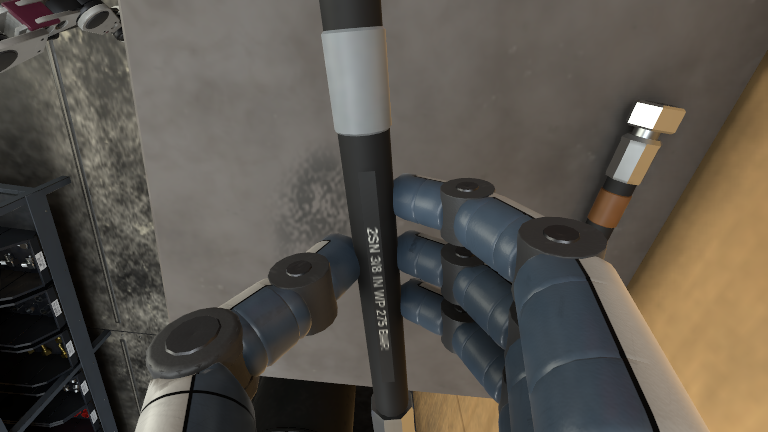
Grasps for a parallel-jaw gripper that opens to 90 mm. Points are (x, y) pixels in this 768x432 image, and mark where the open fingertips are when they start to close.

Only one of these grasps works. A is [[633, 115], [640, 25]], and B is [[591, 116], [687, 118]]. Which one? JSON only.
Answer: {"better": "B", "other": "finger_hits_object"}

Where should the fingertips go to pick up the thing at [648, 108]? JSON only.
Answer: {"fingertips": [[630, 140], [652, 83]]}

